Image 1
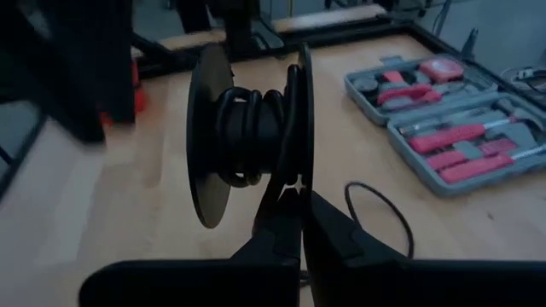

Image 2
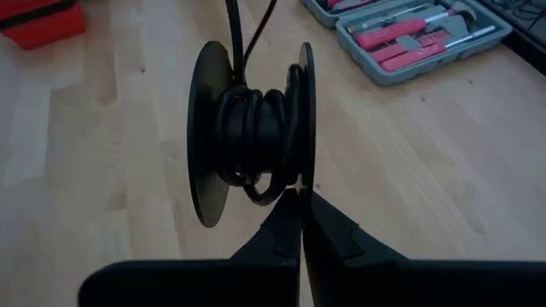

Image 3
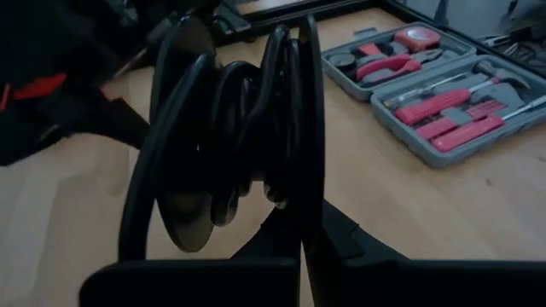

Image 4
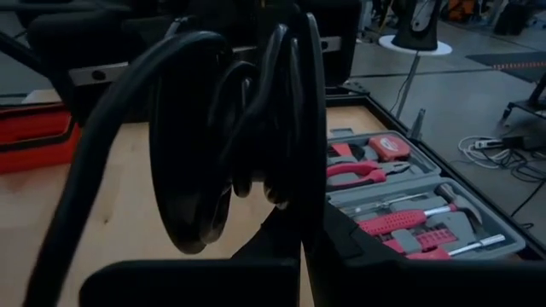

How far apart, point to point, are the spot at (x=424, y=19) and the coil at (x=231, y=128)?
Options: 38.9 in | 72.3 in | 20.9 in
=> 72.3 in
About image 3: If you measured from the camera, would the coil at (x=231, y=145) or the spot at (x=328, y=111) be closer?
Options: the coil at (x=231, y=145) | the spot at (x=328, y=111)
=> the coil at (x=231, y=145)
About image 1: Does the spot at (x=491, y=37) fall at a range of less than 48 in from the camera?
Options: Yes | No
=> No
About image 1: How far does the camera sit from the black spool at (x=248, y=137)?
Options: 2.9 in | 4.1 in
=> 4.1 in
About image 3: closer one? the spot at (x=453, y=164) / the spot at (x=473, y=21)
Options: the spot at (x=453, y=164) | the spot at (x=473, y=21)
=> the spot at (x=453, y=164)
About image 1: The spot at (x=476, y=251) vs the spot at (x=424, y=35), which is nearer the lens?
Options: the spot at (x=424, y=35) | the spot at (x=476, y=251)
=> the spot at (x=476, y=251)
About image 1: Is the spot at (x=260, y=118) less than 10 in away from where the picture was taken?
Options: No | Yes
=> Yes
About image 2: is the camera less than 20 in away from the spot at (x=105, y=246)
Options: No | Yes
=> Yes
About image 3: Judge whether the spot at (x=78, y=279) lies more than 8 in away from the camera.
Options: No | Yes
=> Yes
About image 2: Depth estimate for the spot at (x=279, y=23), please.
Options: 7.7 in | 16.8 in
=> 16.8 in
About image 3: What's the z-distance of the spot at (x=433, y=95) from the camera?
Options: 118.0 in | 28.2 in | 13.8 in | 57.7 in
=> 13.8 in
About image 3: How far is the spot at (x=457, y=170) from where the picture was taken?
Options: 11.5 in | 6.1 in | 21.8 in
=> 11.5 in
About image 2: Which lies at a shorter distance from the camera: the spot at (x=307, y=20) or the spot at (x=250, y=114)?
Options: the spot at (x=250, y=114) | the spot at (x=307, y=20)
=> the spot at (x=250, y=114)
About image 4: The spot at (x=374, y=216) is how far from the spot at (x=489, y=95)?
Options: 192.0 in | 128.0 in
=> 128.0 in
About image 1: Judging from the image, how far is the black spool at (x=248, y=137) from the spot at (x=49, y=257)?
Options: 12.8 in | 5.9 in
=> 12.8 in
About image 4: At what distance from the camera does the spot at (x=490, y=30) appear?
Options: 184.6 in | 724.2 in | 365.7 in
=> 184.6 in
